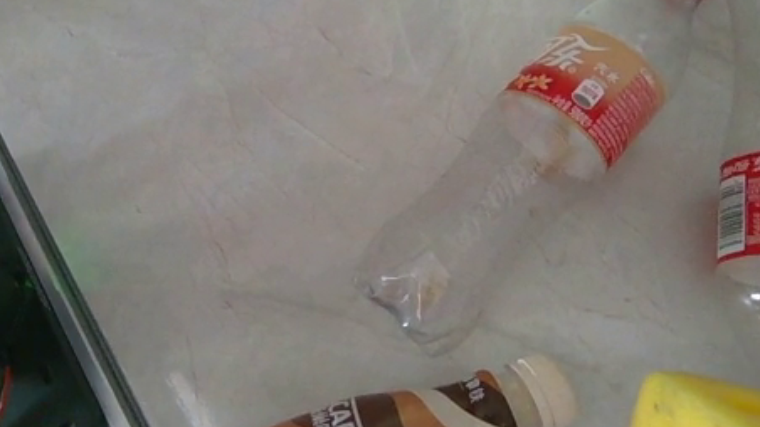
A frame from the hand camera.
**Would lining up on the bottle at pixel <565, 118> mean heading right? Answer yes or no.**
Yes.

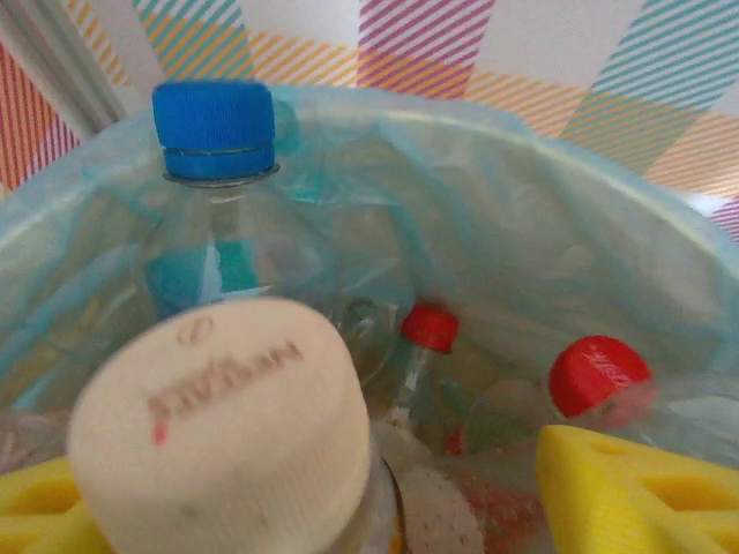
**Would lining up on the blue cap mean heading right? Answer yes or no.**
No.

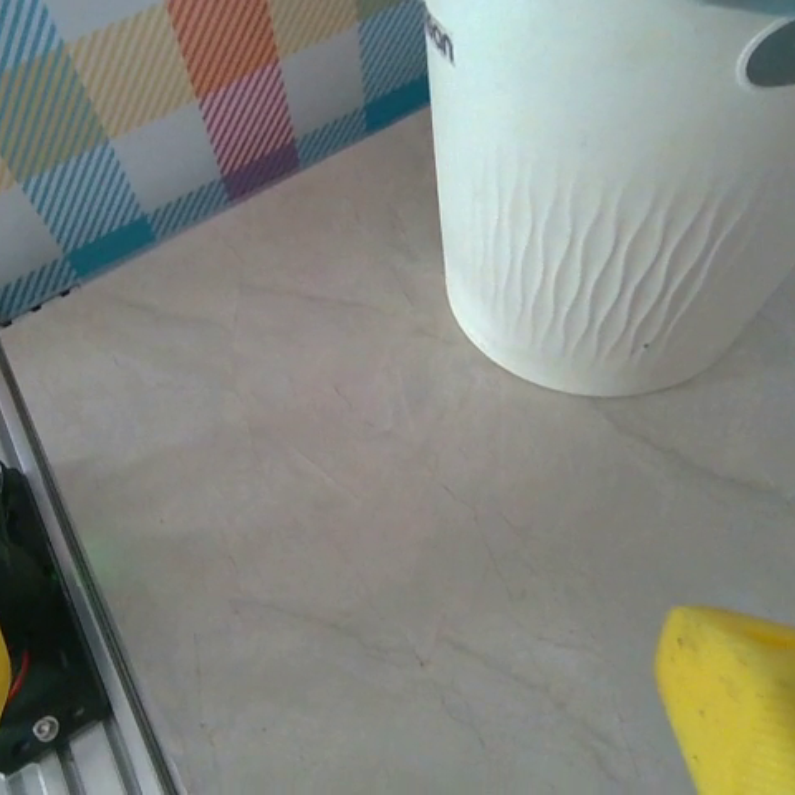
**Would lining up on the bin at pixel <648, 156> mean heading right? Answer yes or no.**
Yes.

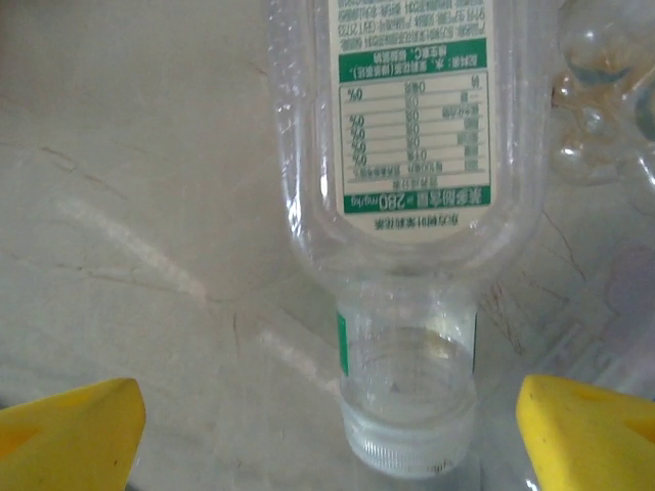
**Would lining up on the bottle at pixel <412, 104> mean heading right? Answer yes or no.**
Yes.

